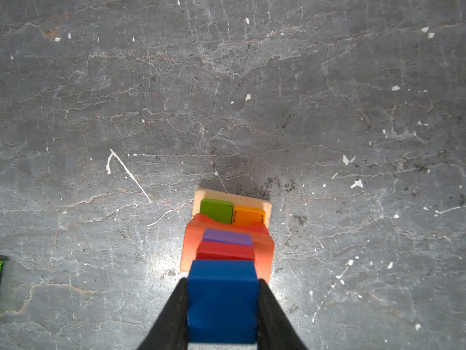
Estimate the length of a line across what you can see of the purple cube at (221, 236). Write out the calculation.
Actual size ≈ 2.9 cm
Edges: (203, 234), (252, 240)
Apparent size = √((252 − 203)² + (240 − 234)²) = 49 px
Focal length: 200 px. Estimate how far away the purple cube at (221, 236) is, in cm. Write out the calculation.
Depth = focal length × actual size ÷ apparent size = 200 × 2.9 ÷ 49 = 11.8 cm
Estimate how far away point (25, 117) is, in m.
0.221
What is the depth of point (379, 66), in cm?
18.4
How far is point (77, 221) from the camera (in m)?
0.219
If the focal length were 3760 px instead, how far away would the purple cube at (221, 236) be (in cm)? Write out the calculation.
Depth = focal length × actual size ÷ apparent size = 3760 × 2.9 ÷ 49 = 222.5 cm
